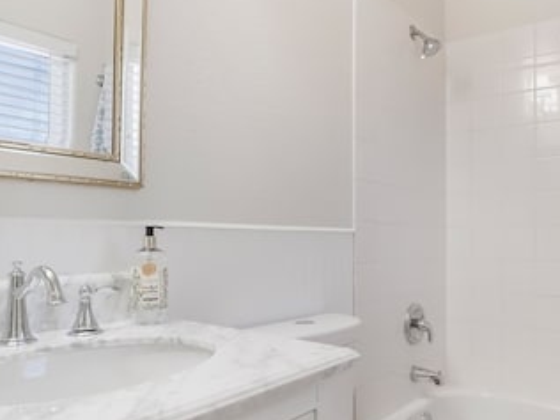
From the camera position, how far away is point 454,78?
227 centimetres

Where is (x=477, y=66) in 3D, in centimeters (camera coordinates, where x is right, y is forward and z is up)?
(90, 220, 65)

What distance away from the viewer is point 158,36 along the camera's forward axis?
1.24 meters

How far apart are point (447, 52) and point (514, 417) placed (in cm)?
164

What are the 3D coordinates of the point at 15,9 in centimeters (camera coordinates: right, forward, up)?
(-47, 105, 37)

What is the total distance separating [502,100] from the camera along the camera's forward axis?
83.0 inches

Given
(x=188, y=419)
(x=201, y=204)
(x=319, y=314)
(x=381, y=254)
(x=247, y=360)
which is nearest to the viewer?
(x=188, y=419)

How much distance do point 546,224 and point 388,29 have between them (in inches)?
40.2

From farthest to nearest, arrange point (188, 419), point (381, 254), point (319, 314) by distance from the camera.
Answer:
1. point (381, 254)
2. point (319, 314)
3. point (188, 419)

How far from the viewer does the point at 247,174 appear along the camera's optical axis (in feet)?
4.62

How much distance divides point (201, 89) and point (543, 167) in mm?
1454

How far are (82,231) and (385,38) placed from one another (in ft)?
4.42

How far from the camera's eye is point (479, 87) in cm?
219

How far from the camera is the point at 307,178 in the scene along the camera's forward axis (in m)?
1.58

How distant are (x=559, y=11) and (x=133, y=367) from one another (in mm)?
2057

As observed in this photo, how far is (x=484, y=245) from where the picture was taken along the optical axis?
213 cm

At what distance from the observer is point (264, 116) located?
1467 millimetres

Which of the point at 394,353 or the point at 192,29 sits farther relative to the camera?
the point at 394,353

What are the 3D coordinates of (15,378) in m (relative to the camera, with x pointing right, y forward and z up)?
(-0.41, 0.88, -0.27)

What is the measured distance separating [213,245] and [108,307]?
1.00 ft

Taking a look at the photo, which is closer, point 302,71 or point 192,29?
point 192,29

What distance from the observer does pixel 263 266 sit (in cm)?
142

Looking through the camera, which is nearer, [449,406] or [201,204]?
[201,204]
